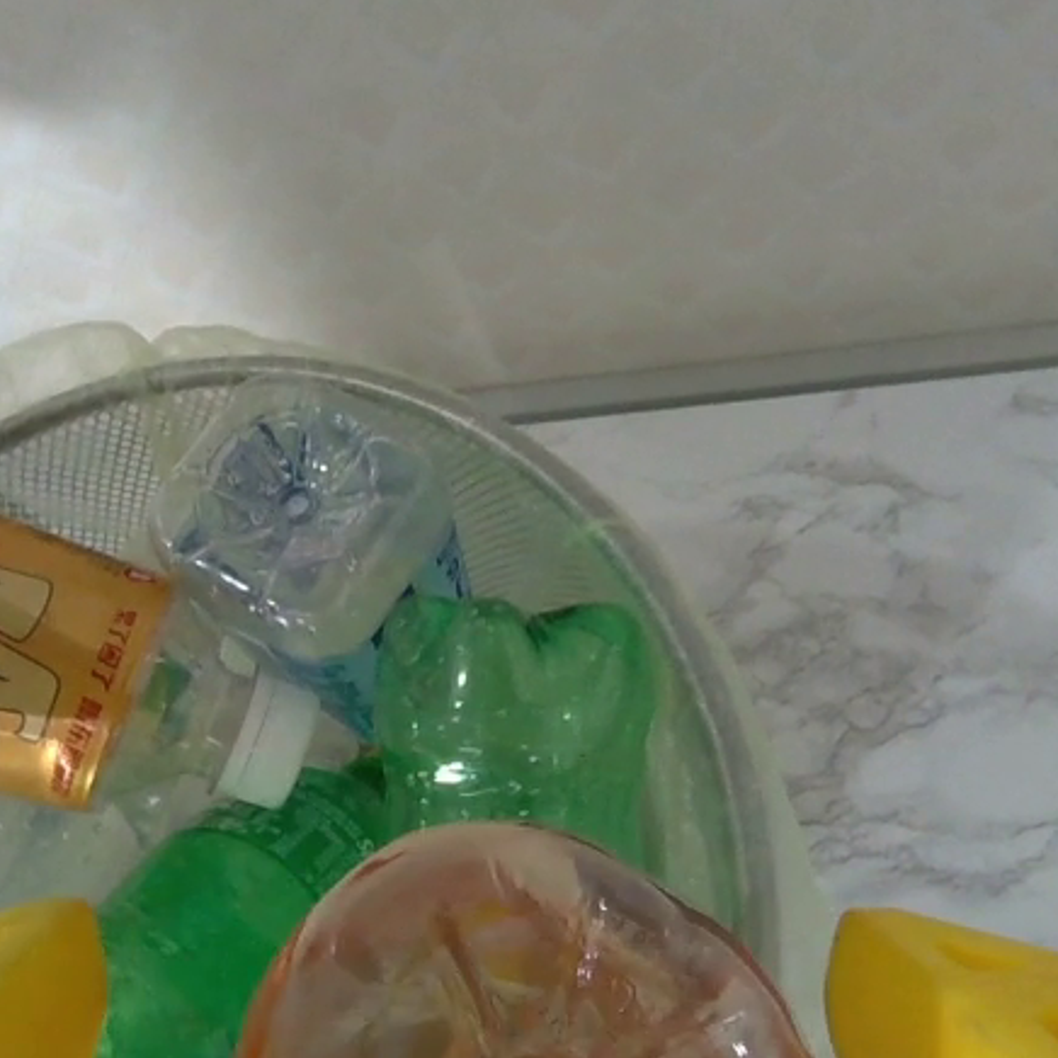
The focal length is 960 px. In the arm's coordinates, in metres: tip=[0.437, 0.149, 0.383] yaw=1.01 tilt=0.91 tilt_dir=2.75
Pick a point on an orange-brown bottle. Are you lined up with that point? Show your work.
Orange-brown bottle: at (496, 996)
Where the gripper would land if lowered vertically: (484, 962)
Error right in the image: about 0.001 m
Error up in the image: about -0.003 m
Image right, in the arm's axes = (cos(yaw), sin(yaw)) = (cos(1.01), sin(1.01)) = (0.532, 0.847)
Image up, in the arm's axes = (-sin(yaw), cos(yaw)) = (-0.847, 0.532)
Move = error right * image right + error up * image up = 0.001 * (0.532, 0.847) + (-0.003) * (-0.847, 0.532) = (0.003, -0.001) m
New position = tip + move = (0.437, 0.149) + (0.003, -0.001) = (0.440, 0.148) m
Distance to move = sqrt(0.003^2 + (-0.001)^2) = 0.003 m
Lined up (within 0.02 m)? 0.003 < 0.02, so yes
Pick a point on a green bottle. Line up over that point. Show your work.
Green bottle: at (513, 717)
Where the gripper would land if lowered vertically: (484, 962)
Error right in the image: about -0.008 m, after correcting for the viewing angle (in raw pixels, the point is right of the landing spot)
Error up in the image: about 0.053 m
Image right, in the arm's axes = (cos(yaw), sin(yaw)) = (cos(1.01), sin(1.01)) = (0.532, 0.847)
Image up, in the arm's axes = (-sin(yaw), cos(yaw)) = (-0.847, 0.532)
Move = error right * image right + error up * image up = -0.008 * (0.532, 0.847) + 0.053 * (-0.847, 0.532) = (-0.049, 0.021) m
New position = tip + move = (0.437, 0.149) + (-0.049, 0.021) = (0.388, 0.170) m
Distance to move = sqrt((-0.049)^2 + 0.021^2) = 0.053 m
Already lined up (within 0.02 m)? 0.053 >= 0.02, so no
